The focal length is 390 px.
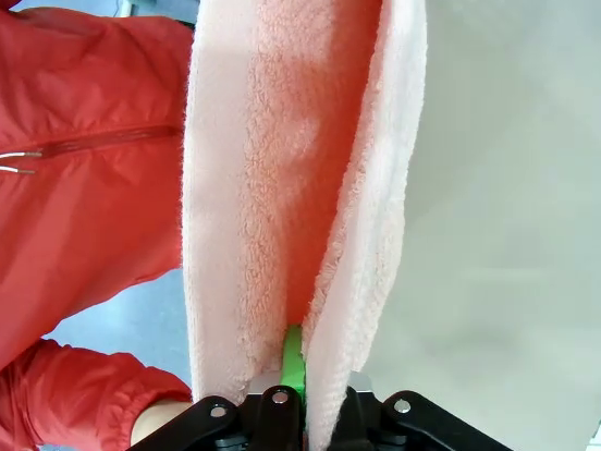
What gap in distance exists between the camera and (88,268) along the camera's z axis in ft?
1.262

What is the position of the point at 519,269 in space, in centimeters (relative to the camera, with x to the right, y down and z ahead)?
(26.6, 5.2, 42.7)

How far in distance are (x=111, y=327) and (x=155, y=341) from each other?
0.331 m

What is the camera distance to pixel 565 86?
376 millimetres

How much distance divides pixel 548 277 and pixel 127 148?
513mm

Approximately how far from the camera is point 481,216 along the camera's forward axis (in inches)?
17.20

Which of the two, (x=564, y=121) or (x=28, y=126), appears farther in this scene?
(x=564, y=121)

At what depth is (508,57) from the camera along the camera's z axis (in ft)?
1.304

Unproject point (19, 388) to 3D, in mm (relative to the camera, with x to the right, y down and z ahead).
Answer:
(-318, 177, 335)

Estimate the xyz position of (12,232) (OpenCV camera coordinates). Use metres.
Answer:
(-0.270, 0.004, 0.301)

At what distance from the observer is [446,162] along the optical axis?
44.4 centimetres

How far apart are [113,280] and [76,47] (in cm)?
26.7

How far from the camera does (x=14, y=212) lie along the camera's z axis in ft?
0.980

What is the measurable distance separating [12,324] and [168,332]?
1.585 metres

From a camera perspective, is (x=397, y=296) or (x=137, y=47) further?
(x=397, y=296)

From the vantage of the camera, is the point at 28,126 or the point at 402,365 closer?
the point at 28,126

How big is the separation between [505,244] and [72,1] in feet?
7.585

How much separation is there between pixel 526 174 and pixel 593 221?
0.349 feet

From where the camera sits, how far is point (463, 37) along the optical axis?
0.414m

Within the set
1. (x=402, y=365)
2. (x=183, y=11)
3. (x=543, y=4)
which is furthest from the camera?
(x=183, y=11)

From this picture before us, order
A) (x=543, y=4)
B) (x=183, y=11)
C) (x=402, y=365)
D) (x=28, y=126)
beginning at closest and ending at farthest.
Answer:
(x=28, y=126) < (x=543, y=4) < (x=402, y=365) < (x=183, y=11)

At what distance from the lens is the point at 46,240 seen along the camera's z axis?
33.3 centimetres

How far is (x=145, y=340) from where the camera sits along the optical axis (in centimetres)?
187.0
